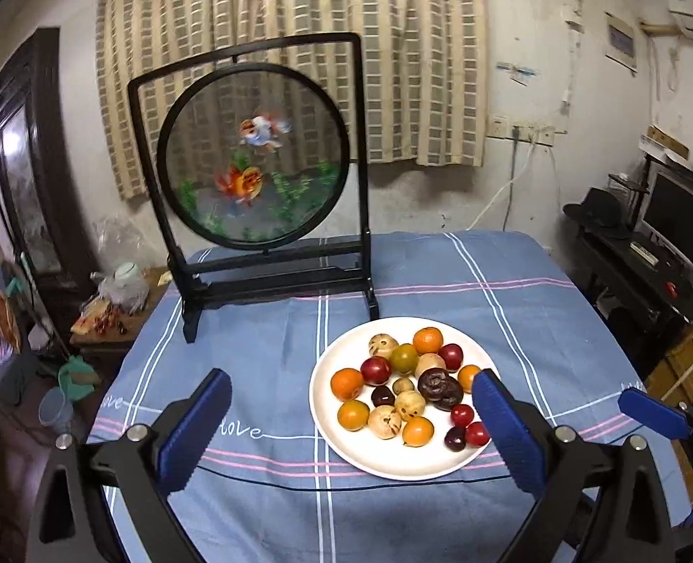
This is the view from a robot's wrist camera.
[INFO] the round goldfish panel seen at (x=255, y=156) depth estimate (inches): 15.7
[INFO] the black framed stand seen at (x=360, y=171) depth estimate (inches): 17.0
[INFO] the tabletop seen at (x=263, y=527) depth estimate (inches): 9.5
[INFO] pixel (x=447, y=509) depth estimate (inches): 9.8
